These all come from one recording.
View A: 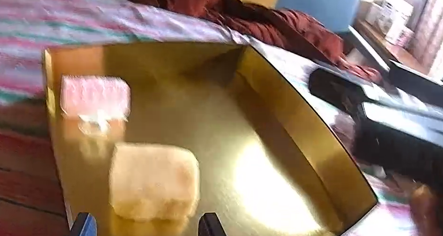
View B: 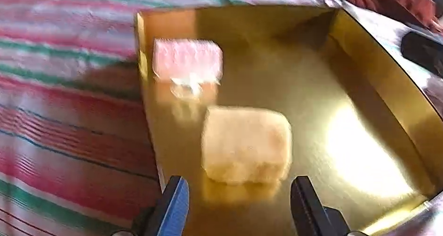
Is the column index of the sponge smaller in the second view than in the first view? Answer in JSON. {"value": "no"}
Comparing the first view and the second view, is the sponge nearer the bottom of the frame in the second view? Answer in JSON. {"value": "no"}
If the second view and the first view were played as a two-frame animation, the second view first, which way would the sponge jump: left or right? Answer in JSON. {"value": "left"}
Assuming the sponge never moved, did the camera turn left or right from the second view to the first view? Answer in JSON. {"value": "right"}
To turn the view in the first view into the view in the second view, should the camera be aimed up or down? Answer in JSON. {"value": "down"}
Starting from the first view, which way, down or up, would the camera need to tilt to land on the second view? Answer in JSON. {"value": "down"}
